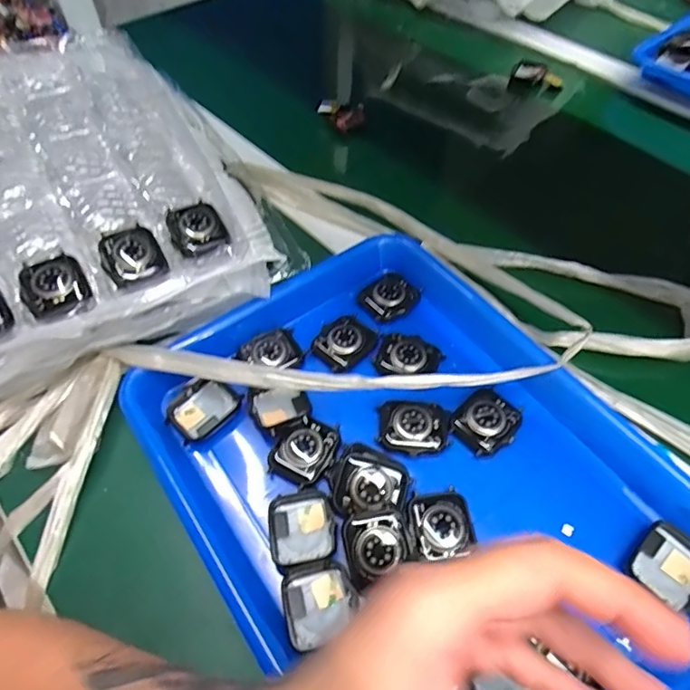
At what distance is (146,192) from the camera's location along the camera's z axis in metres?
0.375

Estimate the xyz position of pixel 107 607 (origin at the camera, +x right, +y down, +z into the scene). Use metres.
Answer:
(-0.141, 0.155, 0.304)

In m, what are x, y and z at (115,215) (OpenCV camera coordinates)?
(-0.164, -0.093, 0.368)

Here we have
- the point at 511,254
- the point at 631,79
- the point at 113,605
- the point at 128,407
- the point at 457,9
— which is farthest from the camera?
the point at 457,9

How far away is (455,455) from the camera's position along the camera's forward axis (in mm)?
332

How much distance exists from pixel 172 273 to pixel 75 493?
15.1cm

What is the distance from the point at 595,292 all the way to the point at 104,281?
378 millimetres

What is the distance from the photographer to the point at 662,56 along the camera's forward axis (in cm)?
57.4

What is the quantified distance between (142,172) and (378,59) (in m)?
0.592

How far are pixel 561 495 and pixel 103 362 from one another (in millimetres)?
319

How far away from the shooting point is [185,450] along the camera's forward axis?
13.23 inches

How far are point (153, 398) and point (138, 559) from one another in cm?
10.1

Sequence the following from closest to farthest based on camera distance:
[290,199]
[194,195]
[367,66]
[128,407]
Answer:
1. [128,407]
2. [194,195]
3. [290,199]
4. [367,66]

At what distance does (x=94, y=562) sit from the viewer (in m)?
0.312

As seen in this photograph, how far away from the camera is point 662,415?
349 millimetres

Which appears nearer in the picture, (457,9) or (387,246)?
(387,246)

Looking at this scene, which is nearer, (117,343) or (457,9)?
(117,343)

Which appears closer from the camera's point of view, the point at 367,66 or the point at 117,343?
the point at 117,343

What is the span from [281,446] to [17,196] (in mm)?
268

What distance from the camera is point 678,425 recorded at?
1.129 ft

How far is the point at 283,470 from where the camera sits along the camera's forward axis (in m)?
0.326

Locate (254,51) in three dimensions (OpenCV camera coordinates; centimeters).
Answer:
(-17.7, -57.8, 101.1)

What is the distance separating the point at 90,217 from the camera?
0.363 m
